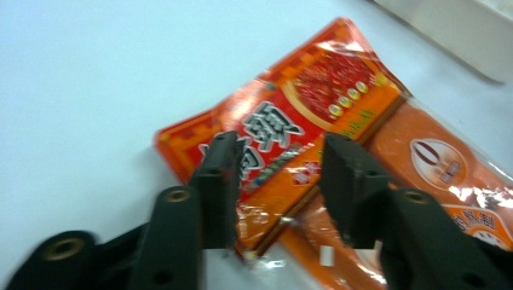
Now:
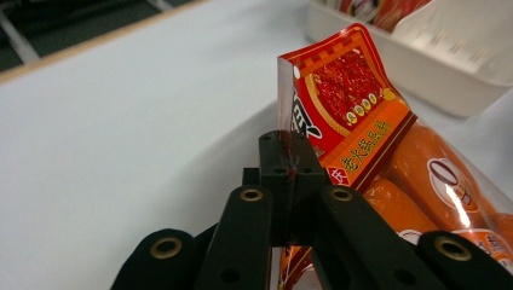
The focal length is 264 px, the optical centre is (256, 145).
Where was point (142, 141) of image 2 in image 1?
[143, 66]
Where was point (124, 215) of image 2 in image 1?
[119, 142]
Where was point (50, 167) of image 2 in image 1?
[36, 82]
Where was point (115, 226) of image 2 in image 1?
[109, 152]
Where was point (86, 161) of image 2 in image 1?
[78, 80]
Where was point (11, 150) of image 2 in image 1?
out of view
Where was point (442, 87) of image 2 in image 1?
[486, 44]
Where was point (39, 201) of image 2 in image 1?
[23, 116]
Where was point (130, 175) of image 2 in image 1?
[128, 101]
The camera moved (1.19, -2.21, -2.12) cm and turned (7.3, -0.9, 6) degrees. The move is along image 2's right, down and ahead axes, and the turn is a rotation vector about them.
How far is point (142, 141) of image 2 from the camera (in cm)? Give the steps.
Match in image 1: (143, 66)
Lens distortion: small
Corrected for the turn = (143, 66) rotated by (-7.3, 0.9, -6) degrees = (145, 113)
Parallax in y = 113 - 141 = -28 px
Pixels from centre = 113 - 145 = -32 px
Depth = (focal length · move down - pixels from centre · move ahead) / parallax = (264 · (-2.21) - (-32) · (-2.12)) / (-28) = (-583.44 - 67.84) / (-28) = -651.28 / (-28) = 23.3 cm
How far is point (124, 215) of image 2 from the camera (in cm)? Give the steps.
Match in image 1: (119, 142)
Lens distortion: small
Corrected for the turn = (119, 142) rotated by (-7.3, 0.9, -6) degrees = (125, 190)
Parallax in y = 190 - 215 = -25 px
Pixels from centre = 190 - 145 = 45 px
Depth = (focal length · move down - pixels from centre · move ahead) / parallax = (264 · (-2.21) - 45 · (-2.12)) / (-25) = (-583.44 - (-95.4)) / (-25) = -488.04 / (-25) = 19.5 cm
